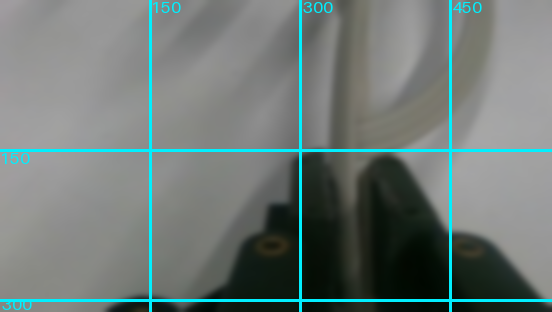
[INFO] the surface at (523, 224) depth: 5 inches
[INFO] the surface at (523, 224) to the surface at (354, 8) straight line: 3 inches
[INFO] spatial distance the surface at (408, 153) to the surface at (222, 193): 2 inches
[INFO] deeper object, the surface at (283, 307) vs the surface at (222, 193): the surface at (222, 193)
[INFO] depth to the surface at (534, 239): 4 inches
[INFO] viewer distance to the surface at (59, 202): 5 inches
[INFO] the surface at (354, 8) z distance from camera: 4 inches
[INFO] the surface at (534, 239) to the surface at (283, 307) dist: 4 inches
